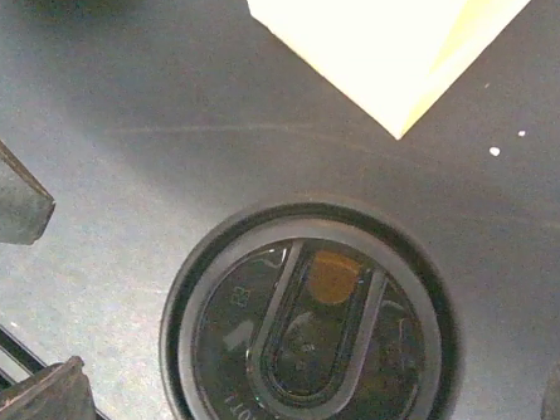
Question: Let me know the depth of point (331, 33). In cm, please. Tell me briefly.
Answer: Measured from the camera, point (331, 33) is 21.2 cm away.

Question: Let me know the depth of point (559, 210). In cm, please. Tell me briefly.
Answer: Measured from the camera, point (559, 210) is 24.5 cm away.

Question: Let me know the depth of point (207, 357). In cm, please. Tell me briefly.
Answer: Measured from the camera, point (207, 357) is 13.3 cm away.

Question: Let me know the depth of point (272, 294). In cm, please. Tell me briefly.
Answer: Measured from the camera, point (272, 294) is 13.3 cm away.

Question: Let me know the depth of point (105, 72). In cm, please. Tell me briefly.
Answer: Measured from the camera, point (105, 72) is 28.6 cm away.

